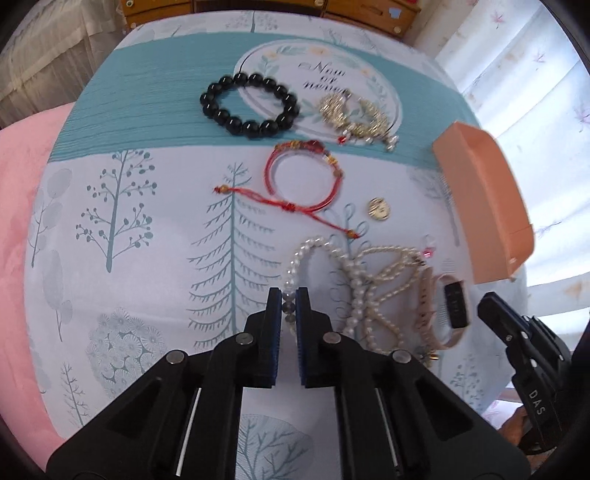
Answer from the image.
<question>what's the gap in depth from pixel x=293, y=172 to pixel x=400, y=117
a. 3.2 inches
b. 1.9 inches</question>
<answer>b</answer>
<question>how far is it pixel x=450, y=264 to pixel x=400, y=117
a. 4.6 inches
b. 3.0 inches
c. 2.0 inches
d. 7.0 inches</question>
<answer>d</answer>
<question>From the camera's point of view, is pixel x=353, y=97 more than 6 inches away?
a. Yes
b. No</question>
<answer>a</answer>
